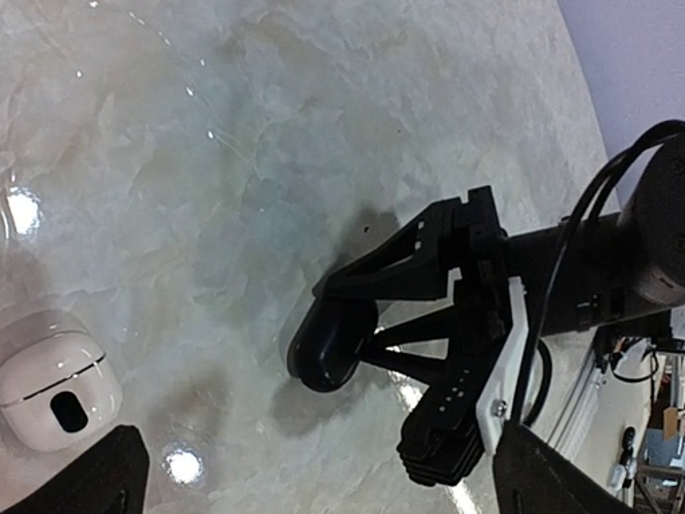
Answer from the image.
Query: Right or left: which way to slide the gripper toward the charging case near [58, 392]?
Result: The charging case near [58, 392]? left.
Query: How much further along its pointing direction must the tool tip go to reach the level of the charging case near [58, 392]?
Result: 1.9 inches ahead.
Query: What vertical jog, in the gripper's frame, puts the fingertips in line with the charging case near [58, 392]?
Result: Go 1.6 inches down.
